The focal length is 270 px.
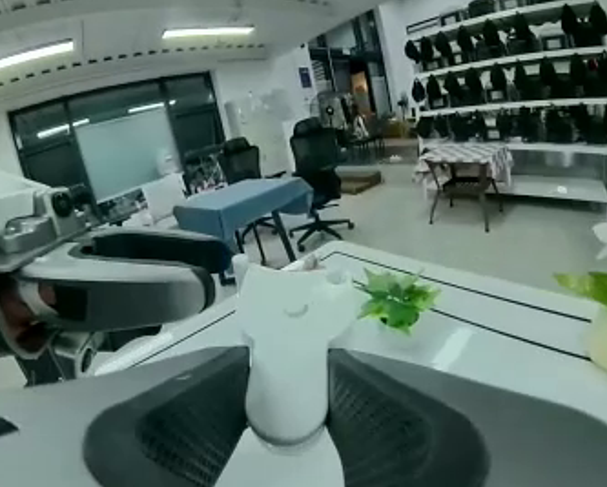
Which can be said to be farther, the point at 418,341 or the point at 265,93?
the point at 265,93

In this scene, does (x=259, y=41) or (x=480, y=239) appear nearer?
(x=480, y=239)

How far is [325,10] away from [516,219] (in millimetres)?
3760

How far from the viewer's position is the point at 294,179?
1.874 m

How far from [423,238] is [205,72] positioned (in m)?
4.750

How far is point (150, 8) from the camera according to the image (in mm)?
1952

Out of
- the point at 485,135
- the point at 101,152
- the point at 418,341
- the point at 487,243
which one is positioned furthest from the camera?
the point at 101,152

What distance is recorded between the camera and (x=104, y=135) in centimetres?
368.7

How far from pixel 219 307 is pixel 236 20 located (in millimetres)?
4178

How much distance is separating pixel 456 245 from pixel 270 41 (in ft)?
14.905

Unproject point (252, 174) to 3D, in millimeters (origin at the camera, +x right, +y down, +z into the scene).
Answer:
(-627, -847, 3247)

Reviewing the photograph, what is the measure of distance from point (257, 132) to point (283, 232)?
3209 millimetres

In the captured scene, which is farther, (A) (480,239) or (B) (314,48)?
(B) (314,48)

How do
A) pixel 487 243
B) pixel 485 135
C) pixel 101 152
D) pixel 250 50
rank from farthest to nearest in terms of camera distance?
pixel 250 50
pixel 101 152
pixel 485 135
pixel 487 243

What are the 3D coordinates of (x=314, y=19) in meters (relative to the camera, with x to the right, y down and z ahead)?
(0.200, -3.425, 3.408)

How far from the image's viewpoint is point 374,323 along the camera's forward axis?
1.356 feet

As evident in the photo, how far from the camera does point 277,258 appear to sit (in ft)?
8.105

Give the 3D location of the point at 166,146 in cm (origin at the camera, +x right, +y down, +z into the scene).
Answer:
(-244.1, -169.1, 435.9)

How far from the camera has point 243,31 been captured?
291.4cm

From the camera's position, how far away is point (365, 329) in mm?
407

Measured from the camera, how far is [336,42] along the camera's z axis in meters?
4.886

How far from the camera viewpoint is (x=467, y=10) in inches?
76.60

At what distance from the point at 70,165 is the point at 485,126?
18.691 feet
